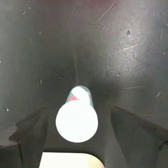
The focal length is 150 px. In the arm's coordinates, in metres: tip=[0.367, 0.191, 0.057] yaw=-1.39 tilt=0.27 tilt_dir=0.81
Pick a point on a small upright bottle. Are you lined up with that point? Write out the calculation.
Small upright bottle: at (76, 122)
Where the gripper would land: (80, 111)
Gap right in the picture ≈ -0.002 m
Gap up in the picture ≈ -0.005 m
Picture right, in the arm's axes = (cos(yaw), sin(yaw)) = (cos(-1.39), sin(-1.39)) = (0.180, -0.984)
Picture up, in the arm's axes = (-sin(yaw), cos(yaw)) = (0.984, 0.180)
Move = gap right × picture right + gap up × picture up = -0.002 × (0.180, -0.984) + (-0.005) × (0.984, 0.180) = (-0.005, 0.001) m
Target = tip + move = (0.367, 0.191) + (-0.005, 0.001) = (0.362, 0.192) m
Length of the move = √((-0.005)² + 0.001²) = 0.005 m
Lined up (within 0.02 m)? 0.005 < 0.02, so yes
